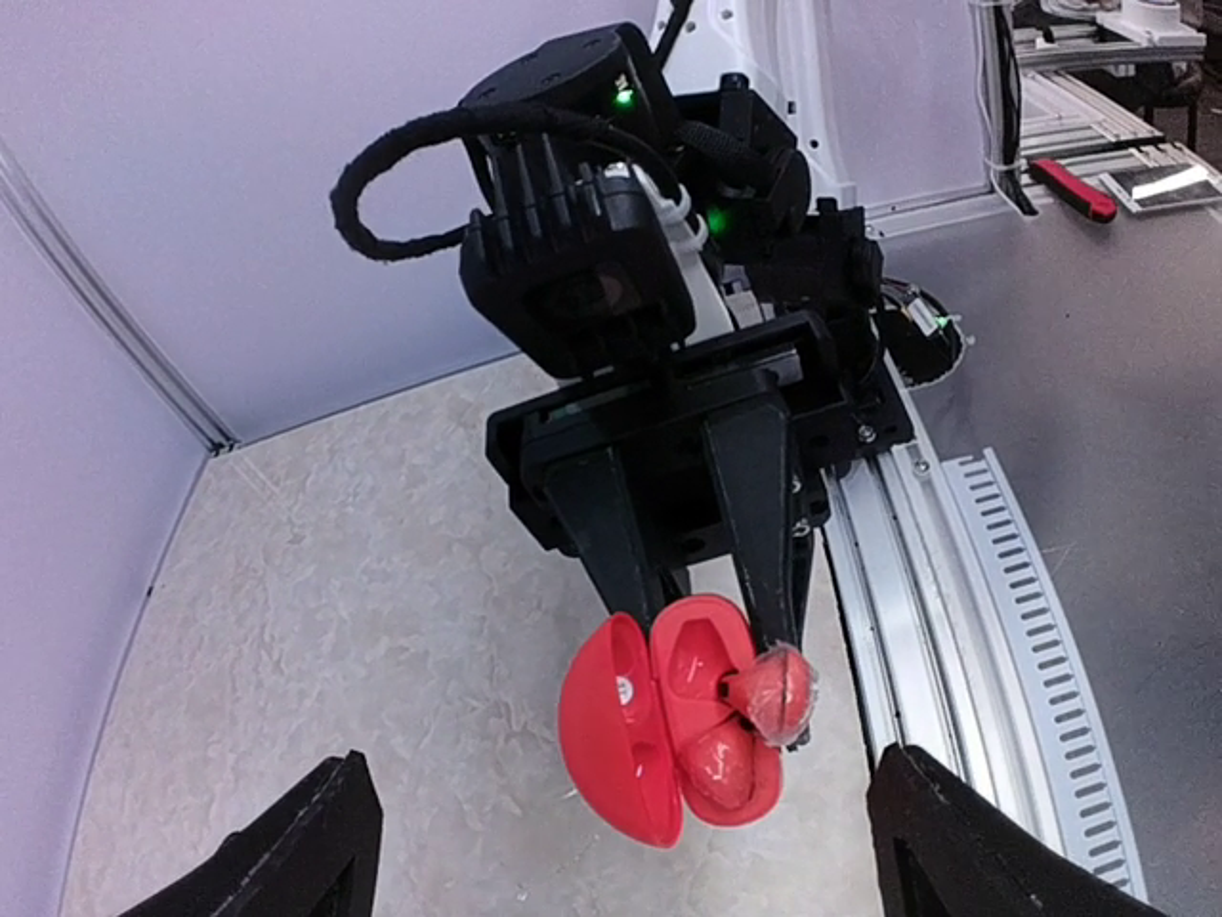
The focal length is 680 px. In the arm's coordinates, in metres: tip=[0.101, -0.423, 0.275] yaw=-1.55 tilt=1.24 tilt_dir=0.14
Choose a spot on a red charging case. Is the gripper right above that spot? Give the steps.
Red charging case: pixel (638, 698)
Going straight down, the gripper lands at: (663, 824)
Offset right in the image: about -0.001 m
Offset up in the image: about 0.022 m
Image right, in the arm's axes = (cos(yaw), sin(yaw)) = (cos(-1.55), sin(-1.55)) = (0.021, -1.000)
Image up, in the arm's axes = (-sin(yaw), cos(yaw)) = (1.000, 0.021)
Move = offset right * image right + offset up * image up = -0.001 * (0.021, -1.000) + 0.022 * (1.000, 0.021) = (0.022, 0.001) m
New position = tip + move = (0.101, -0.423) + (0.022, 0.001) = (0.123, -0.422) m
Length of the move = sqrt(0.022^2 + 0.001^2) = 0.022 m
Lined up (within 0.02 m)? 0.022 >= 0.02, so no
